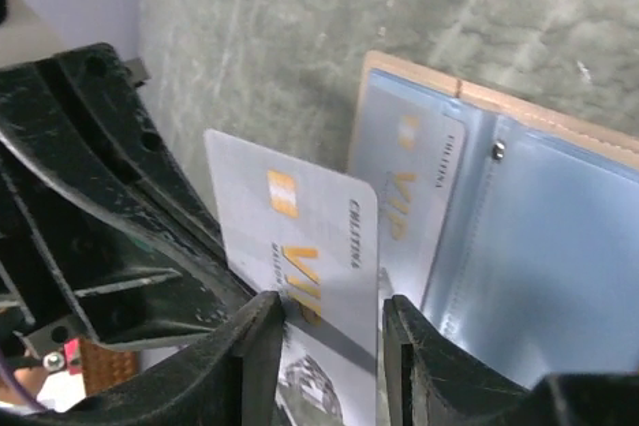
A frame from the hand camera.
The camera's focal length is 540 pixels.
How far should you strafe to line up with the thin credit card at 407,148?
22 mm right.

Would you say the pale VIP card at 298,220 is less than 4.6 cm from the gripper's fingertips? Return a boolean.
True

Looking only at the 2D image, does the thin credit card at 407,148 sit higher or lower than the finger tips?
Higher.

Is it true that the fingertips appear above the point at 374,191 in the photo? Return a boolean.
False.

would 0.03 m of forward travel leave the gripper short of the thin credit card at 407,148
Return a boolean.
True

